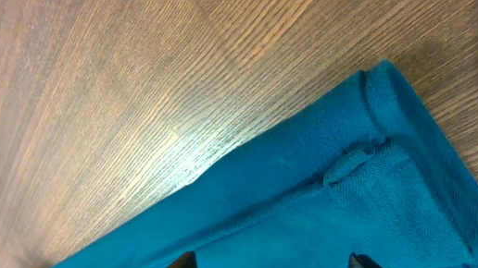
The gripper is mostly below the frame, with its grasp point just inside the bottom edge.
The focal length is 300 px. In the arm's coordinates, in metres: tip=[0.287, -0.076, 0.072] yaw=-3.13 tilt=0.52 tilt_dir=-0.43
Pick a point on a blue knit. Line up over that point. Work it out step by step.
Blue knit: at (349, 182)
Where the gripper would land: (332, 210)
Offset right in the picture ≈ 0.007 m
Offset up in the picture ≈ 0.014 m
Picture right, in the arm's axes = (cos(yaw), sin(yaw)) = (cos(-3.13), sin(-3.13)) = (-1.000, -0.012)
Picture up, in the arm's axes = (-sin(yaw), cos(yaw)) = (0.012, -1.000)
Move = offset right × picture right + offset up × picture up = 0.007 × (-1.000, -0.012) + 0.014 × (0.012, -1.000) = (-0.007, -0.014) m
New position = tip + move = (0.287, -0.076) + (-0.007, -0.014) = (0.280, -0.090) m
Length of the move = √((-0.007)² + (-0.014)²) = 0.016 m
Lined up already (within 0.02 m)? 0.016 < 0.02, so yes
